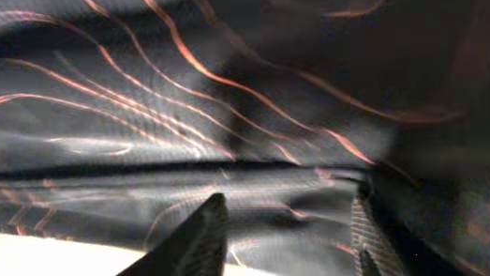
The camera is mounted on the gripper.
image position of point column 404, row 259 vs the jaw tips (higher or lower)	lower
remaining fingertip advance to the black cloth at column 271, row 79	1.7 centimeters
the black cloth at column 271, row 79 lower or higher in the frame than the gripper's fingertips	higher
